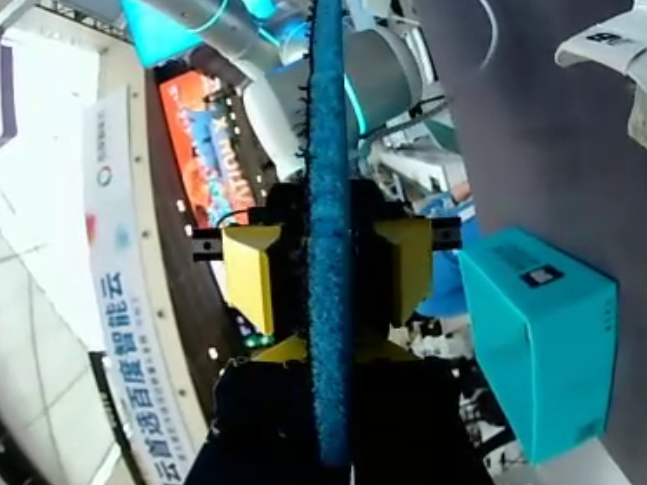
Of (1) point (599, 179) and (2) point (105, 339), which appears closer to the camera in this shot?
(1) point (599, 179)

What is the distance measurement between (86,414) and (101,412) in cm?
38.3

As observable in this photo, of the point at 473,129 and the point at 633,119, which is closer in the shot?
the point at 633,119

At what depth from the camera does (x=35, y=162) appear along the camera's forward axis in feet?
13.555

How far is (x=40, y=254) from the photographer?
14.161 feet

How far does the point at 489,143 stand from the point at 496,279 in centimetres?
33.9

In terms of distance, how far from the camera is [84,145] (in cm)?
518.8

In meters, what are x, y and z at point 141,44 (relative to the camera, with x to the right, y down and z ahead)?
(-0.827, -0.840, 1.314)

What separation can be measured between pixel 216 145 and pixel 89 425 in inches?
215.23

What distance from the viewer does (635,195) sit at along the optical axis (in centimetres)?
28.8

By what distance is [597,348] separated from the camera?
38.5cm

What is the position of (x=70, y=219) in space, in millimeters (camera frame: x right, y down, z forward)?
(-4122, -191, 4974)

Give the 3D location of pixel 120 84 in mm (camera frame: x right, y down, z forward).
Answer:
(-3571, -2578, 5243)

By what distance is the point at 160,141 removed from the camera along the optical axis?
6.126 meters

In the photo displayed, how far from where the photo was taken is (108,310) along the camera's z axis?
17.704 ft

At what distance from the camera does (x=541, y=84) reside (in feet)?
1.356

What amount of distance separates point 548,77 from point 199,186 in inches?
267.34

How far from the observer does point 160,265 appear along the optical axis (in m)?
5.450

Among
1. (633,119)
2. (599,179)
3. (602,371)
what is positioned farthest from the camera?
(602,371)

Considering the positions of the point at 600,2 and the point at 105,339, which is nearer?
the point at 600,2

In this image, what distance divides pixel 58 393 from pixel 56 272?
1.873m

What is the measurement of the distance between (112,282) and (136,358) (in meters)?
1.351

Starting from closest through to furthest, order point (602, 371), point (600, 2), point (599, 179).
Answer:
point (600, 2) < point (599, 179) < point (602, 371)
